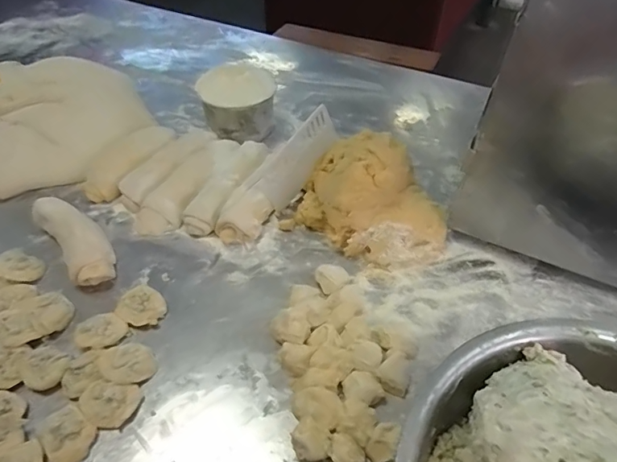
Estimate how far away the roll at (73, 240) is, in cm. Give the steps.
Opposite edges: (49, 197), (103, 282)
Physical size ≈ 15.3 cm
Apparent size = √((103 - 49)² + (282 - 197)²) = 101 px
Focal length ≈ 450 px
Depth = focal length × physical size / apparent size = 450 × 15.3 / 101 = 68.2 cm
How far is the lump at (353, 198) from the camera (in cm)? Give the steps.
Opposite edges: (311, 173), (447, 229)
Physical size ≈ 22.6 cm
Apparent size = √((447 - 311)² + (229 - 173)²) = 147 px
Depth = focal length × physical size / apparent size = 450 × 22.6 / 147 = 69.2 cm
